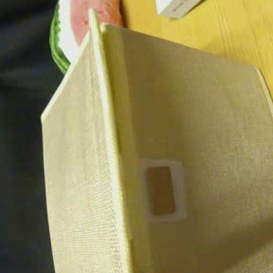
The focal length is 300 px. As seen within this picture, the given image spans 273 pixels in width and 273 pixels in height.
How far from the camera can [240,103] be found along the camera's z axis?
0.244 meters

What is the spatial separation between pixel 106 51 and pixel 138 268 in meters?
0.148

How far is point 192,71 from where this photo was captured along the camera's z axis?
222 mm

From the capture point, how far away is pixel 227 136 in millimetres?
218

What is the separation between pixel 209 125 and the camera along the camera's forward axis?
0.210 m

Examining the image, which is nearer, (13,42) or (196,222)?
(196,222)

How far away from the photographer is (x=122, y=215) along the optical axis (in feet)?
0.471

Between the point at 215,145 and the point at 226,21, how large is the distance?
22.0 cm

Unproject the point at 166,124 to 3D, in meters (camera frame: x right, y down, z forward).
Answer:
(0.019, -0.009, 0.187)

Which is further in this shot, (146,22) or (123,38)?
(146,22)

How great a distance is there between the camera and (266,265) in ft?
0.648

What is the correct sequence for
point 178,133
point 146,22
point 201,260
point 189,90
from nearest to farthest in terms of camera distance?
point 201,260, point 178,133, point 189,90, point 146,22

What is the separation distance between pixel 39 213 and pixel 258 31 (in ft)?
3.219

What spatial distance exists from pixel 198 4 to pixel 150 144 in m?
0.306

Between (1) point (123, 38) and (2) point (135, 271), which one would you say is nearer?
(2) point (135, 271)

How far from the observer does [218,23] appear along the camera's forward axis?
346mm

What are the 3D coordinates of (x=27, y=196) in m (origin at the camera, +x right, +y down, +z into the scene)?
(-0.397, 0.246, 1.014)

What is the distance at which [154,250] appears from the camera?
0.150 meters

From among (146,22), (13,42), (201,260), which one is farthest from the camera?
(13,42)

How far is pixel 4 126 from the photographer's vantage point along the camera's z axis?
3.400ft

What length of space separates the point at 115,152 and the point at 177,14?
32.1cm

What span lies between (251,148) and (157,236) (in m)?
0.122

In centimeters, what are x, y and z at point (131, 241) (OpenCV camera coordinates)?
(-0.3, 6.1, 14.3)
